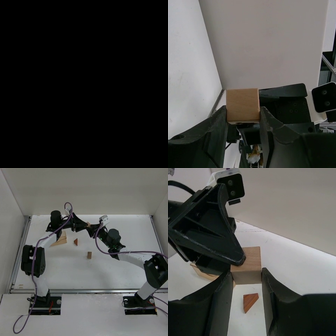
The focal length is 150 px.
[request] Are my finger tips less than 0.9cm off from the tan cube near (242, 102)? (Y/N)
[reply] N.
